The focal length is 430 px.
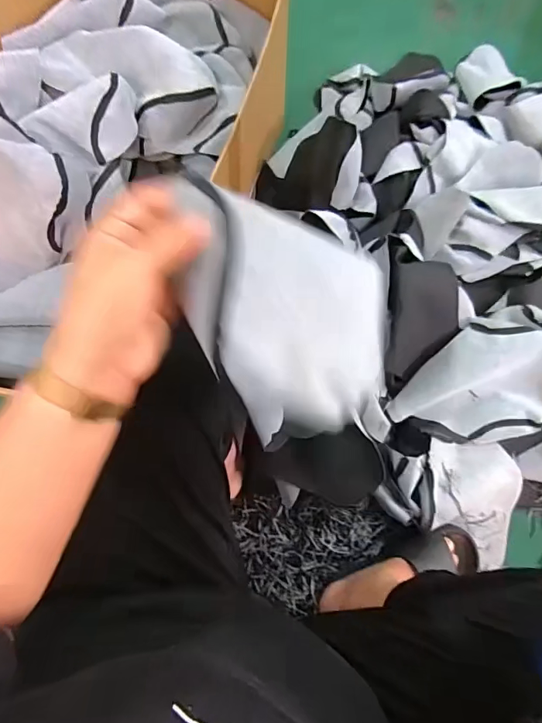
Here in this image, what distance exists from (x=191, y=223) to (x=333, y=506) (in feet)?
1.821

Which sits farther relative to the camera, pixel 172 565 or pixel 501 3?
pixel 501 3

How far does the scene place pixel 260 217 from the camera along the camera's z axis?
0.914ft

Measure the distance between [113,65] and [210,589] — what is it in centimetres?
77.3

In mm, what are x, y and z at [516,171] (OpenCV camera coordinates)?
(430, -332, 754)

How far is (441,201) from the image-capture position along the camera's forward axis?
2.244 ft

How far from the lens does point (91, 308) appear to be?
24.6cm

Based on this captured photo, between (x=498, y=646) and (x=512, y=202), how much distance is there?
2.174 feet

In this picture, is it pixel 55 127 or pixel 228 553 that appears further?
pixel 55 127

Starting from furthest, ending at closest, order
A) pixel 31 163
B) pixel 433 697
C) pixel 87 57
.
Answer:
pixel 87 57 → pixel 31 163 → pixel 433 697

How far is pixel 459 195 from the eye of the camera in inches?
25.93

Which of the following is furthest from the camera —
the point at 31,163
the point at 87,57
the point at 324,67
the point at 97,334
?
the point at 324,67

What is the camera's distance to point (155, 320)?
27.8 cm

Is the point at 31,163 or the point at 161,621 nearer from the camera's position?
the point at 161,621

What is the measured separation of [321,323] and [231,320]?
3.72 inches

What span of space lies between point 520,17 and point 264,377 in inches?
49.49

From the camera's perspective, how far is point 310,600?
0.686m

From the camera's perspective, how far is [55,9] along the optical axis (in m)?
0.702

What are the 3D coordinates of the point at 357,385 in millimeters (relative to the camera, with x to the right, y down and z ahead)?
(70, 19, 351)

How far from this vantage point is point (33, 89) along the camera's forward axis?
2.007ft

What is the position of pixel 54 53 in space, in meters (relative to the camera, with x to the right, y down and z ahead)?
(-0.345, -0.491, 0.688)

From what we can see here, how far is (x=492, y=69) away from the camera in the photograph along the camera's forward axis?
0.920 metres

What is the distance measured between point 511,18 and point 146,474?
1.309m
